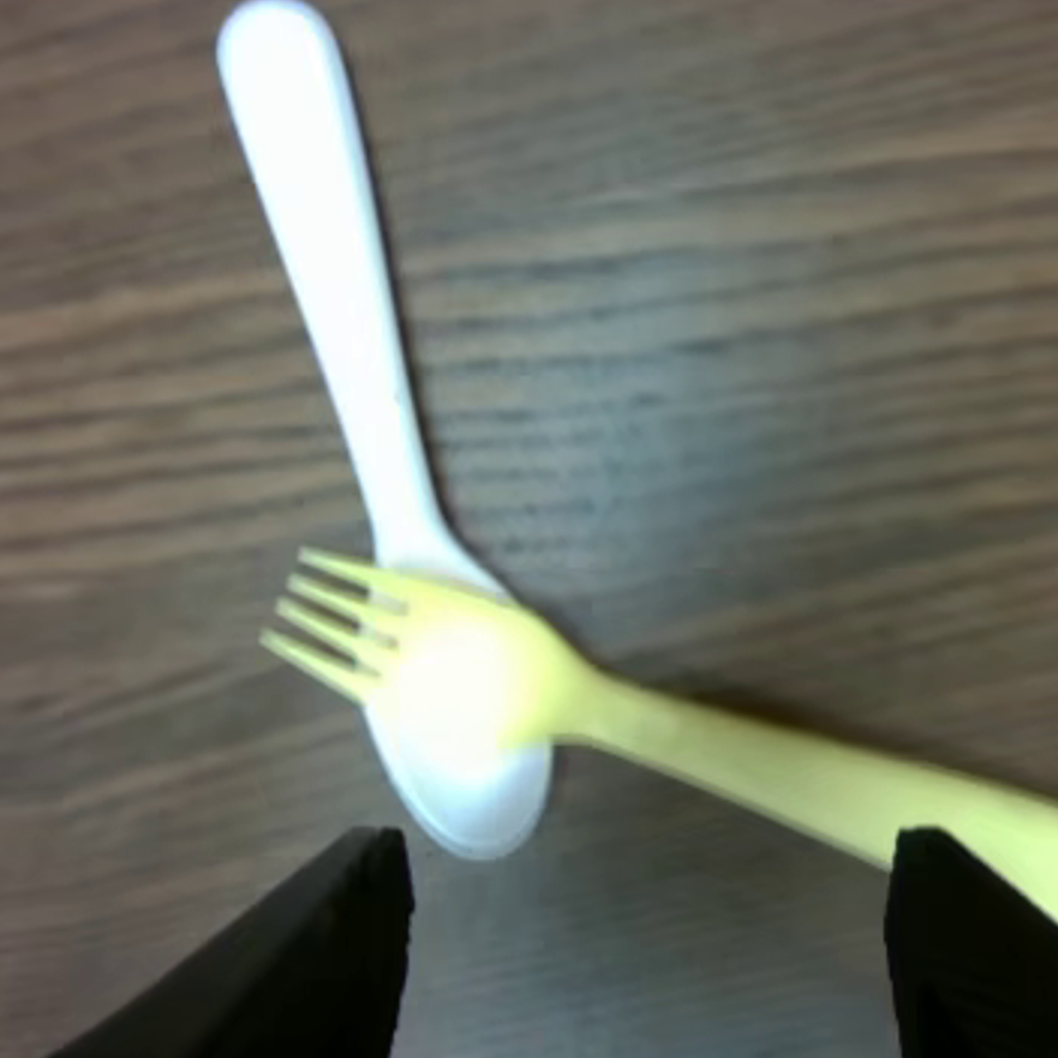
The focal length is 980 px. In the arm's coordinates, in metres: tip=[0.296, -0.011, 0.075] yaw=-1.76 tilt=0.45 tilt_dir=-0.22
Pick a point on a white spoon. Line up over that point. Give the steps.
White spoon: at (470, 791)
Where the gripper would land: (625, 735)
Error right in the picture: about -0.027 m
Error up in the picture: about -0.009 m
Picture right, in the arm's axes = (cos(yaw), sin(yaw)) = (cos(-1.76), sin(-1.76)) = (-0.188, -0.982)
Picture up, in the arm's axes = (-sin(yaw), cos(yaw)) = (0.982, -0.188)
Move = error right * picture right + error up * picture up = -0.027 * (-0.188, -0.982) + (-0.009) * (0.982, -0.188) = (-0.004, 0.028) m
New position = tip + move = (0.296, -0.011) + (-0.004, 0.028) = (0.292, 0.017) m
Length of the move = sqrt((-0.004)^2 + 0.028^2) = 0.028 m
Lined up before moving (within 0.02 m)? 0.028 >= 0.02, so no
